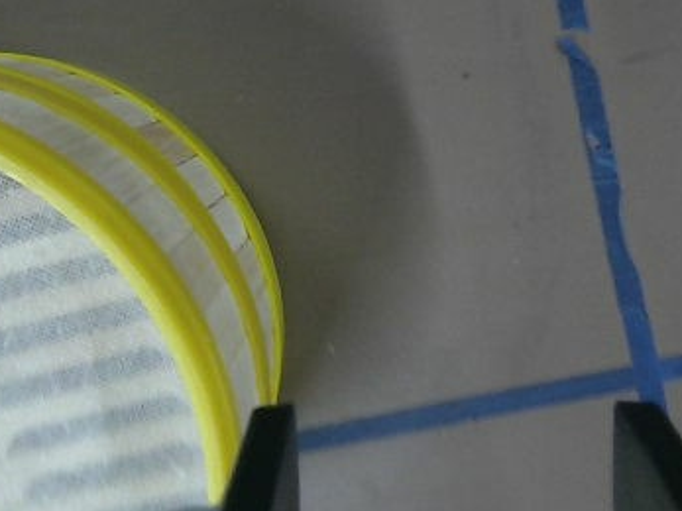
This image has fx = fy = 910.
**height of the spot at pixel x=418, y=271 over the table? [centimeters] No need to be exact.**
0

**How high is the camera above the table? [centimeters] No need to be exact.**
34

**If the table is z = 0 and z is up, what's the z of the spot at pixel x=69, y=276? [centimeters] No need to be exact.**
8

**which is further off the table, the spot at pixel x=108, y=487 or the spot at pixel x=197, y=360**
spot at pixel x=197, y=360

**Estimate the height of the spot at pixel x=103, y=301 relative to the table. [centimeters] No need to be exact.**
8

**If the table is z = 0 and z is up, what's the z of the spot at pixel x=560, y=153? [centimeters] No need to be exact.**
0

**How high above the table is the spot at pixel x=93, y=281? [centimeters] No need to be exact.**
8

